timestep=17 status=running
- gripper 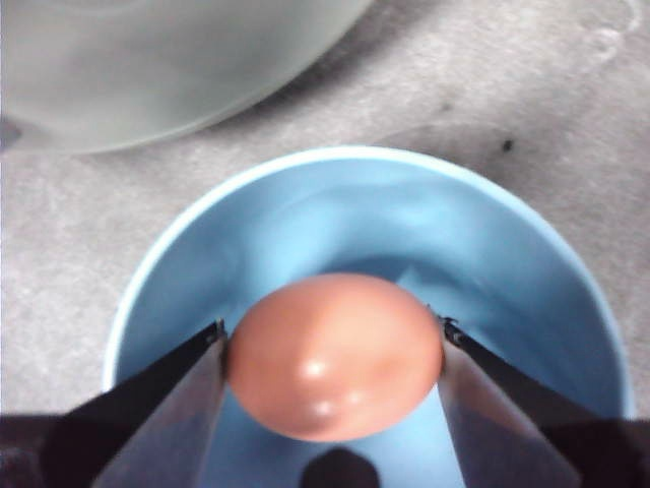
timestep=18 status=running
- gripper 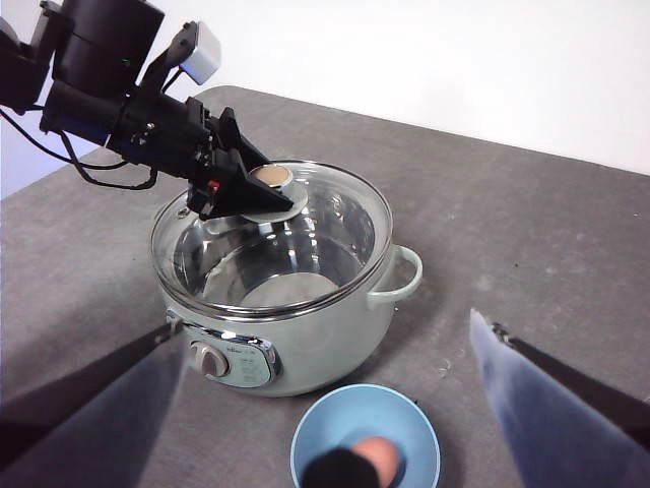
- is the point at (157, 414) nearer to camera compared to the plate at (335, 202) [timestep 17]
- yes
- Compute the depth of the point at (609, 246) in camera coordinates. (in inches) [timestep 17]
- 5.9 inches
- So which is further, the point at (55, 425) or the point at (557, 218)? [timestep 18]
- the point at (557, 218)
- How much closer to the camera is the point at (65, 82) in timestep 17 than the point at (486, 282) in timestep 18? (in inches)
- 18.2 inches
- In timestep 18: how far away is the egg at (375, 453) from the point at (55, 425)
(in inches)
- 13.8 inches
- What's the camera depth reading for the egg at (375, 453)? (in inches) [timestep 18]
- 15.1 inches
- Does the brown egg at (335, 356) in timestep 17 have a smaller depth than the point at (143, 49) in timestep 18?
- yes
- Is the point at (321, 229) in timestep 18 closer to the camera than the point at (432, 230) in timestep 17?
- no
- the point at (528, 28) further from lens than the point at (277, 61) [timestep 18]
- no
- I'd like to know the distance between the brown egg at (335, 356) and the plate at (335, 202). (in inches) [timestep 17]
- 1.6 inches
